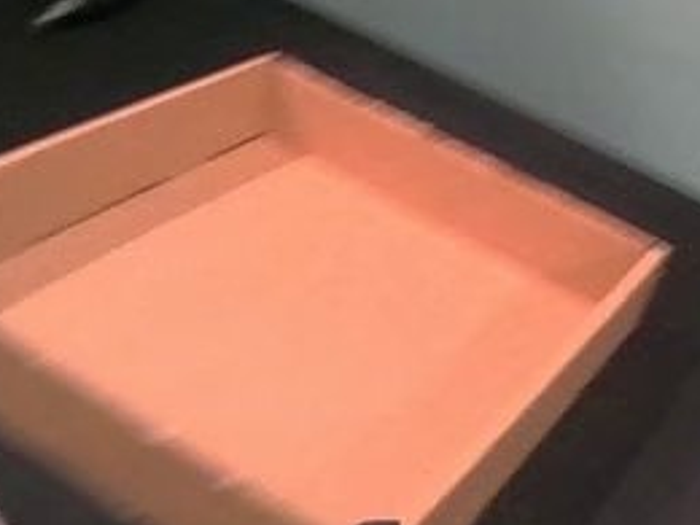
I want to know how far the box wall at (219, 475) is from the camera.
About 0.289 meters from the camera.
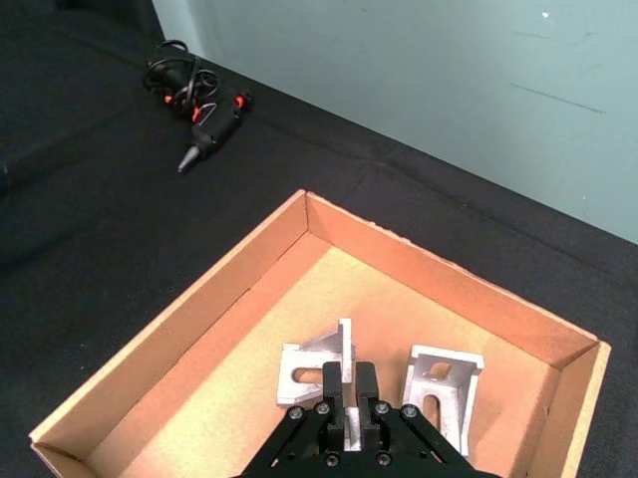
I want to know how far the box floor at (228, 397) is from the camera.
About 0.221 meters from the camera.
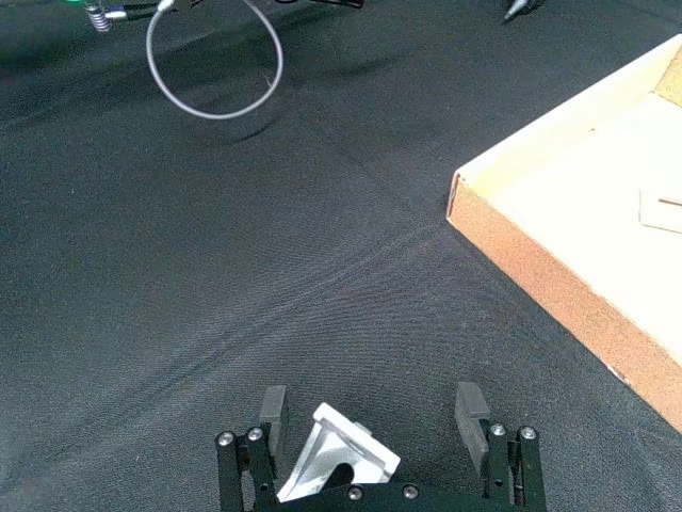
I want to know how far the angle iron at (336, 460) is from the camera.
About 0.178 meters from the camera.
